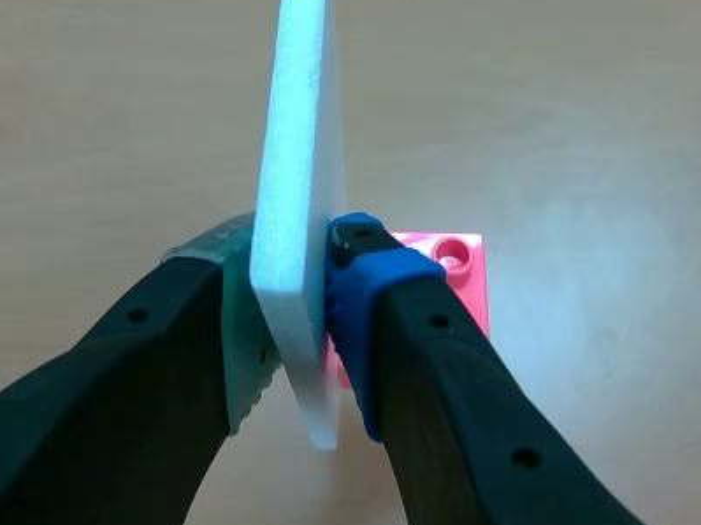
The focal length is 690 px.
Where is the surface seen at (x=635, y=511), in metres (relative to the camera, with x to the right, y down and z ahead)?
(0.078, 0.068, 0.189)

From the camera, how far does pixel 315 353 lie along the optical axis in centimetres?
11.2

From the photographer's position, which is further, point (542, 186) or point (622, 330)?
point (542, 186)

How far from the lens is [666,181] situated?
23.9 centimetres

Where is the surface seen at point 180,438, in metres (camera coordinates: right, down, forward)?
(-0.023, 0.024, 0.097)

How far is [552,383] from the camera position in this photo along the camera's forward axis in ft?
0.681

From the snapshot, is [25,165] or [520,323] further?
[25,165]

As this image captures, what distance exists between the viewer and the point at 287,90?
99 millimetres

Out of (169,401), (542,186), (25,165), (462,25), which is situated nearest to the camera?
(169,401)

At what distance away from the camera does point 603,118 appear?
0.255 metres

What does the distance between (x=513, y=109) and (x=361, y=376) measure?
18.0cm

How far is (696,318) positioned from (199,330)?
174 millimetres

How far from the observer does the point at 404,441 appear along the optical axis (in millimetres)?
94

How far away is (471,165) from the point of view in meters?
0.249

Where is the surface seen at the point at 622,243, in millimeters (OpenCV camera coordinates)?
(92, -7, 229)

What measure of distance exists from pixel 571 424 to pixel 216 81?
0.186 m

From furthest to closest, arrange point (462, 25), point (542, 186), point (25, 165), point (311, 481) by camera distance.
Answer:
point (462, 25)
point (25, 165)
point (542, 186)
point (311, 481)

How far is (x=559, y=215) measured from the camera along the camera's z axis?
0.236 meters

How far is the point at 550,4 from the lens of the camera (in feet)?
0.941

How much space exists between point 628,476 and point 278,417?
102 mm

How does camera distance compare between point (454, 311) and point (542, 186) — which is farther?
point (542, 186)

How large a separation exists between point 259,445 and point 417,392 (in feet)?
0.431
